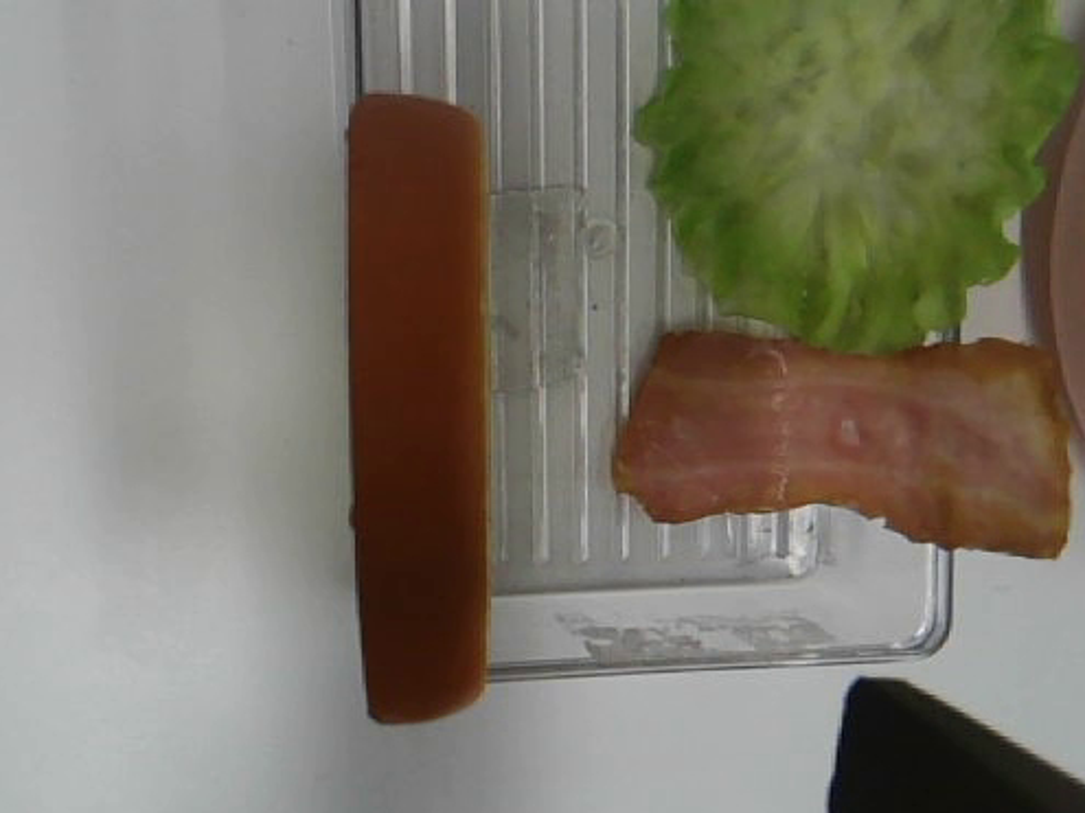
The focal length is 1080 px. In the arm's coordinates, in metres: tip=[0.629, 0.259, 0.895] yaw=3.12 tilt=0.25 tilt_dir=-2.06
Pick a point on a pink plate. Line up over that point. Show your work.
Pink plate: at (1077, 235)
Where the gripper would land: (367, 665)
Gap right in the picture ≈ 0.188 m
Gap up in the picture ≈ 0.072 m
Picture right, in the arm's axes = (cos(yaw), sin(yaw)) = (cos(3.12), sin(3.12)) = (-1.000, 0.022)
Picture up, in the arm's axes = (-sin(yaw), cos(yaw)) = (-0.022, -1.000)
Move = gap right × picture right + gap up × picture up = 0.188 × (-1.000, 0.022) + 0.072 × (-0.022, -1.000) = (-0.190, -0.068) m
New position = tip + move = (0.629, 0.259) + (-0.190, -0.068) = (0.439, 0.191) m
Length of the move = √((-0.190)² + (-0.068)²) = 0.202 m
Lined up already (within 0.02 m)? 0.202 ≥ 0.02, so no
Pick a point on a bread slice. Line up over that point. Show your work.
Bread slice: at (419, 393)
Where the gripper would land: (367, 665)
Gap right in the picture ≈ 0.006 m
Gap up in the picture ≈ 0.039 m
Picture right, in the arm's axes = (cos(yaw), sin(yaw)) = (cos(3.12), sin(3.12)) = (-1.000, 0.022)
Picture up, in the arm's axes = (-sin(yaw), cos(yaw)) = (-0.022, -1.000)
Move = gap right × picture right + gap up × picture up = 0.006 × (-1.000, 0.022) + 0.039 × (-0.022, -1.000) = (-0.007, -0.039) m
New position = tip + move = (0.629, 0.259) + (-0.007, -0.039) = (0.622, 0.220) m
Length of the move = √((-0.007)² + (-0.039)²) = 0.040 m
Lined up already (within 0.02 m)? 0.040 ≥ 0.02, so no
